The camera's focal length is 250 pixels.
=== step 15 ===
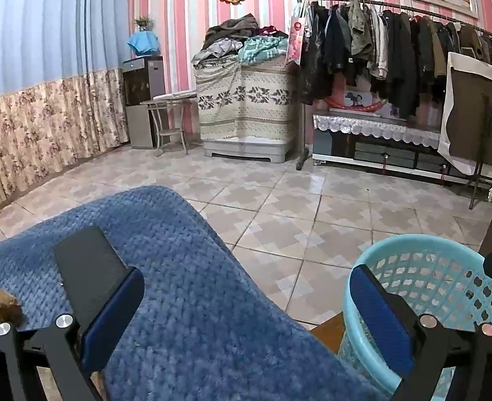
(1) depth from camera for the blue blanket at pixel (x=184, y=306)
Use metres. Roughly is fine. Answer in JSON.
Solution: {"result_m": 0.2}
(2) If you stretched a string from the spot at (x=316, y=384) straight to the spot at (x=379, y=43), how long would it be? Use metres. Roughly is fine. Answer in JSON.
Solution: {"result_m": 1.8}
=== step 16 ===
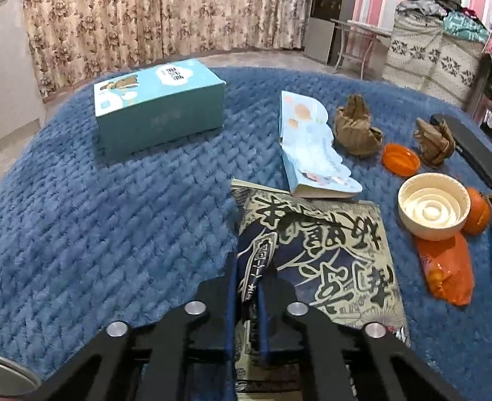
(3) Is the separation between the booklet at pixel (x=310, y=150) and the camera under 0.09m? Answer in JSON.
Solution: {"result": false}
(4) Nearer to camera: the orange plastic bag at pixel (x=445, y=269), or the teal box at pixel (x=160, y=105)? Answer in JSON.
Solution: {"result": "orange plastic bag"}
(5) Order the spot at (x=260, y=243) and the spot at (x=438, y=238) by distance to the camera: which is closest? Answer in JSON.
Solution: {"result": "spot at (x=260, y=243)"}
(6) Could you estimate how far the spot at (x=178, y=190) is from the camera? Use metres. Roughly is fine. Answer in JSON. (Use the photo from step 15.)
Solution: {"result_m": 1.6}
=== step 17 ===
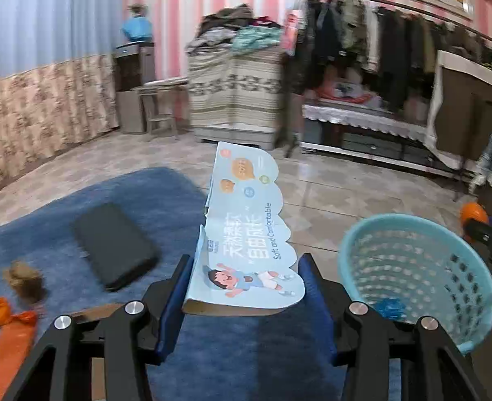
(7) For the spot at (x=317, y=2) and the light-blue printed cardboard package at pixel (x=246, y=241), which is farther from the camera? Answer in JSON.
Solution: {"result": "spot at (x=317, y=2)"}
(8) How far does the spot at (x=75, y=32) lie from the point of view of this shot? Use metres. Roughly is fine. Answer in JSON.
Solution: {"result_m": 1.7}
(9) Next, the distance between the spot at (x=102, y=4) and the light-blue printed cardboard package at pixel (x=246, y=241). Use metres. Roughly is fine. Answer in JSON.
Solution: {"result_m": 3.2}
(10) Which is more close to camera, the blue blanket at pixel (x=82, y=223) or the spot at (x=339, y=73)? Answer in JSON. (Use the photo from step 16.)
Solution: {"result": "blue blanket at pixel (x=82, y=223)"}
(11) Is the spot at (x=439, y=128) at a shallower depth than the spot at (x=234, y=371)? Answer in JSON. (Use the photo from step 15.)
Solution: {"result": false}
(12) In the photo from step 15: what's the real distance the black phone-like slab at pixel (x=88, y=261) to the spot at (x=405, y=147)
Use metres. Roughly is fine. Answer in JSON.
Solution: {"result_m": 2.0}
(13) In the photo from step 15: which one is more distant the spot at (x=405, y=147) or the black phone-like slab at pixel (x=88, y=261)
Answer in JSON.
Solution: {"result": "spot at (x=405, y=147)"}
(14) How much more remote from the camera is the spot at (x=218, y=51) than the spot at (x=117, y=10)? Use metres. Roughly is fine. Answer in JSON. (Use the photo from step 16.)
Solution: {"result_m": 0.8}
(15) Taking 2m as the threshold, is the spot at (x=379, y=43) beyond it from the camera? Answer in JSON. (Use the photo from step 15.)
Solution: {"result": false}
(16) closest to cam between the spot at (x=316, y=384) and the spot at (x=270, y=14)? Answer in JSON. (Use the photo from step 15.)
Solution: {"result": "spot at (x=316, y=384)"}
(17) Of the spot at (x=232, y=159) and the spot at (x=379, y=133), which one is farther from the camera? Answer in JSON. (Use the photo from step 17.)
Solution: {"result": "spot at (x=379, y=133)"}
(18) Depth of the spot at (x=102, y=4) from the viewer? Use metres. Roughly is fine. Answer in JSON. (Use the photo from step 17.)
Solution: {"result_m": 1.8}
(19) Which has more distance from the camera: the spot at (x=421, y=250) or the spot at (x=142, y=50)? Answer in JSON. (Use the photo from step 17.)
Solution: {"result": "spot at (x=142, y=50)"}
